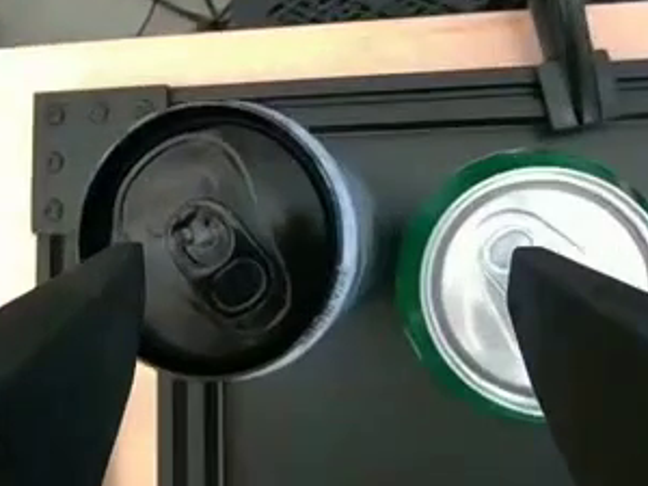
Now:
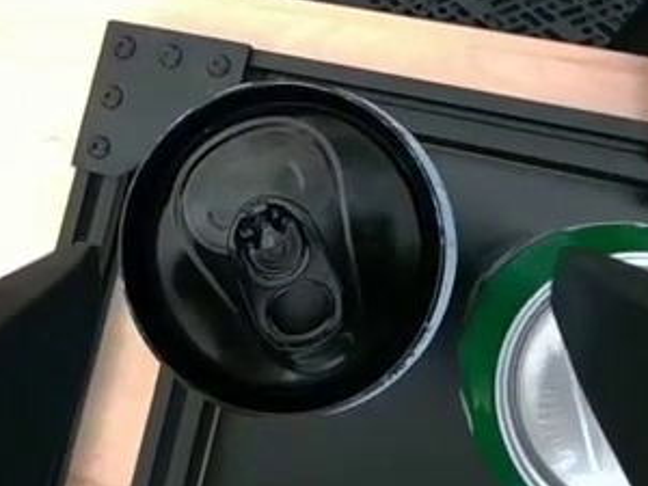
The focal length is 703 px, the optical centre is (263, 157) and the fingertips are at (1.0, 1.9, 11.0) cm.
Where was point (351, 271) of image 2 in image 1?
[271, 244]
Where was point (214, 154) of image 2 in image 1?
[140, 178]
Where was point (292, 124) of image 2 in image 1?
[198, 138]
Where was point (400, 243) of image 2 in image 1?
[306, 212]
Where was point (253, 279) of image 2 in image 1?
[193, 270]
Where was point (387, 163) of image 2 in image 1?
[281, 150]
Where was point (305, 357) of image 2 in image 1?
[251, 321]
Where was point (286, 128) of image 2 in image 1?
[194, 143]
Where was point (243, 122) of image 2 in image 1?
[157, 146]
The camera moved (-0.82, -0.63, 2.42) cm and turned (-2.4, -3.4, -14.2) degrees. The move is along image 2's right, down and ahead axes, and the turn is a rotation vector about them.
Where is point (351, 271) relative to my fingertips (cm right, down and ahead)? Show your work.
In image 1: (271, 244)
Lens distortion: small
With the camera's turn undone = (271, 244) rotated by (2.4, 3.4, 14.2) degrees = (294, 219)
Parallax in x = 294 - 351 = -57 px
Pixels from centre = 294 - 263 = 31 px
Depth = (focal length * move right - pixels from centre * move ahead) / parallax = (703 * (-0.82) - 31 * 2.42) / (-57) = (-576.46 - 75.02) / (-57) = -651.48 / (-57) = 11.4 cm
Right of the camera = (x - centre x) * depth / focal length = (351 - 263) * 11.4 / 703 = 1.4 cm
Down from the camera = (y - centre y) * depth / focal length = (271 - 157) * 11.4 / 703 = 1.8 cm
Offset = (right, down, depth) - fingertips = (1.4, 1.8, 11.4) - (1.0, 1.9, 11.0) = (0.4, -0.1, 0.4) cm
Would closing now pinch that exact spot? yes
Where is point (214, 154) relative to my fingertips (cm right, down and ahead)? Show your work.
In image 1: (140, 178)
Lens distortion: small
With the camera's turn undone = (140, 178) rotated by (2.4, 3.4, 14.2) degrees = (184, 123)
Parallax in y = 123 - 154 = -31 px
Pixels from centre = 123 - 157 = -34 px
Depth = (focal length * move down - pixels from centre * move ahead) / parallax = (703 * (-0.63) - (-34) * 2.42) / (-31) = (-442.89 - (-82.28)) / (-31) = -360.61 / (-31) = 11.6 cm
Right of the camera = (x - centre x) * depth / focal length = (214 - 263) * 11.6 / 703 = -0.8 cm
Down from the camera = (y - centre y) * depth / focal length = (154 - 157) * 11.6 / 703 = 0.0 cm
Offset = (right, down, depth) - fingertips = (-0.8, 0.0, 11.6) - (1.0, 1.9, 11.0) = (-1.8, -1.9, 0.6) cm
Would closing now pinch that exact spot? maybe
